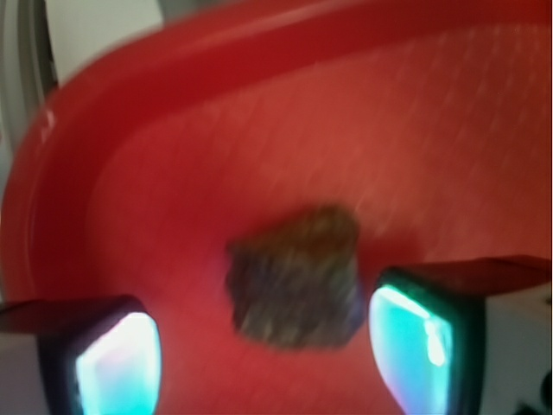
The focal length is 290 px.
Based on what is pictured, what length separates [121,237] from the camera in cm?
9.1

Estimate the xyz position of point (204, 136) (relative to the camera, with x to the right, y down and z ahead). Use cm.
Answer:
(-1.9, -2.4, 9.2)

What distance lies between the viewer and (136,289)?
3.56 inches

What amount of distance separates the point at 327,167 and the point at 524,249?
0.071 metres

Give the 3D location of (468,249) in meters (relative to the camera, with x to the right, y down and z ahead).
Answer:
(0.066, 0.012, 0.087)

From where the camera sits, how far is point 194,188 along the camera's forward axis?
91 mm

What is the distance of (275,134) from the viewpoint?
0.298 ft

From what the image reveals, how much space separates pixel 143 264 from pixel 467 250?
0.104m

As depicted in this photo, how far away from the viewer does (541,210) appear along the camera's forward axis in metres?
0.086

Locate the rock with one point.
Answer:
[295, 280]

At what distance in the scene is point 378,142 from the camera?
9.0cm

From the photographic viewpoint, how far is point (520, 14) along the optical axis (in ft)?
0.285

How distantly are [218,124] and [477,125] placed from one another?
0.085 meters

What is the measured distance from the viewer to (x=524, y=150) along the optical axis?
0.088 metres

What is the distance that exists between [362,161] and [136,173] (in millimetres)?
73
